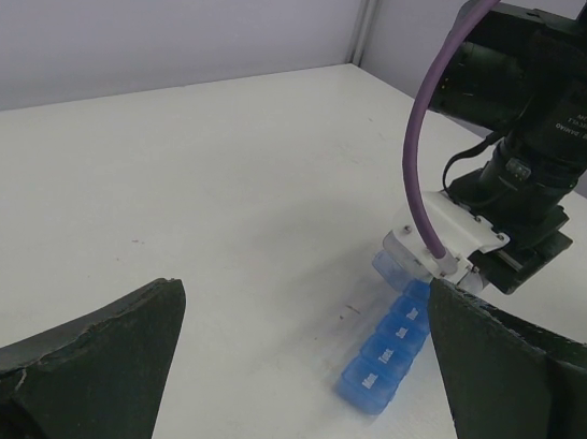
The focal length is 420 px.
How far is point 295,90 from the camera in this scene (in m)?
0.742

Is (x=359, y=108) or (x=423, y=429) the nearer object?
(x=423, y=429)

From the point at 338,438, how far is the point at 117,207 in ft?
1.001

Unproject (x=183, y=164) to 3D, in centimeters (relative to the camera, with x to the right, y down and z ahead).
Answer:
(-13.2, -6.6, 51.3)

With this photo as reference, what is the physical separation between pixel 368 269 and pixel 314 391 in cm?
15.1

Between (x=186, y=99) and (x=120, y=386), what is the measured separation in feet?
1.950

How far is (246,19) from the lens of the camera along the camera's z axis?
710 mm

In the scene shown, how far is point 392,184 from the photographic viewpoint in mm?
566

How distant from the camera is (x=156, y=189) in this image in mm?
468

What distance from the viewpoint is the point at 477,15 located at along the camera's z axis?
219 mm

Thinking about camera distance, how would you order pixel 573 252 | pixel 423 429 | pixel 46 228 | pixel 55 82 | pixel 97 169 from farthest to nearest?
pixel 55 82, pixel 573 252, pixel 97 169, pixel 46 228, pixel 423 429

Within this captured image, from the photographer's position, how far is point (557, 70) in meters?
0.242

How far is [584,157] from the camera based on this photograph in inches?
10.27

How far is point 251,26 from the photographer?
72.4 cm

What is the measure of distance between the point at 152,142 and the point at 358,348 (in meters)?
0.360

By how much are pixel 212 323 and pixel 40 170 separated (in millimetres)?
270

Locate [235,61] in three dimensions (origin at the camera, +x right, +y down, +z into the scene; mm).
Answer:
(-99, -273, 743)

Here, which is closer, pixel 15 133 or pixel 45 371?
pixel 45 371

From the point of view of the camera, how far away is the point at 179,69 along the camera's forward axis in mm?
680

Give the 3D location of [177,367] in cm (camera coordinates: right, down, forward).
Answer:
(-8.8, 11.2, 31.6)

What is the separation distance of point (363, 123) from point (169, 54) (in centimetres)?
32.1

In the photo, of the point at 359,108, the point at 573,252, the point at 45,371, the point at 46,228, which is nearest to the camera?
the point at 45,371

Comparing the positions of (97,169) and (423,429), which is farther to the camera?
(97,169)
